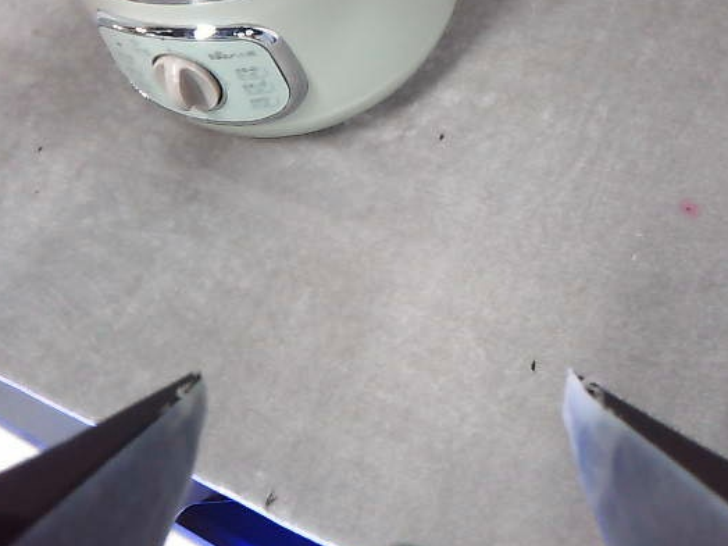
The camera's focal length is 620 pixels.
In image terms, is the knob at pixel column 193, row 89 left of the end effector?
Yes
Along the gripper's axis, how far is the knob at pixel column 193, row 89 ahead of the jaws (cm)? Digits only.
25.2
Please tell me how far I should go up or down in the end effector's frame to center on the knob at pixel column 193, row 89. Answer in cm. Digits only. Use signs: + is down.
-3.9
